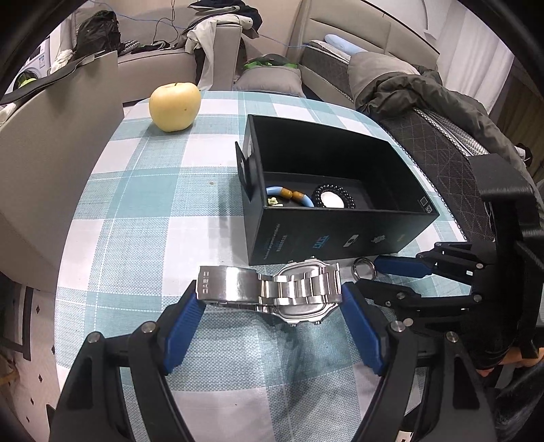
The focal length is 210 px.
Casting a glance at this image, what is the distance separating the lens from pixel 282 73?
3.742 feet

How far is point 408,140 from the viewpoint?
61.7 centimetres

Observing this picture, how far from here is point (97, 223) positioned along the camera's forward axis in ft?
0.51

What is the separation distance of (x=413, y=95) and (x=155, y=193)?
2.721ft

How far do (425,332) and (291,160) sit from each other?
208 millimetres

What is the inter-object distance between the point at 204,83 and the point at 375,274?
1262 millimetres

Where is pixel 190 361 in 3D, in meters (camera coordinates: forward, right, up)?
(0.116, -0.056, -0.090)

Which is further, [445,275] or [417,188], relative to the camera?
[417,188]

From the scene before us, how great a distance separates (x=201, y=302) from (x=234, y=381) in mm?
68

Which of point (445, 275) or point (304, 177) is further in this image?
point (304, 177)

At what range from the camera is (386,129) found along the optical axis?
712 mm

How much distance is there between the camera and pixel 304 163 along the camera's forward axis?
232 mm

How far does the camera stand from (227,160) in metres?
0.24

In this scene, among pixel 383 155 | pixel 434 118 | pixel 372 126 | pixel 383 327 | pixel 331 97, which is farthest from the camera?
pixel 331 97

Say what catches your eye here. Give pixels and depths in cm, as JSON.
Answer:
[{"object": "steel watch", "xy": [272, 289], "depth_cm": 11.4}, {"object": "yellow apple", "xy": [174, 106], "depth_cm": 21.0}, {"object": "desk", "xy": [136, 211], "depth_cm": 17.3}]

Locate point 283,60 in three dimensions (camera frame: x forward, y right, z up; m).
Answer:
(1.210, 0.089, 1.320)

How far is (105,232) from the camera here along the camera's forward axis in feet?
0.50

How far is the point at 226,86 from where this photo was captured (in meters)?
1.05
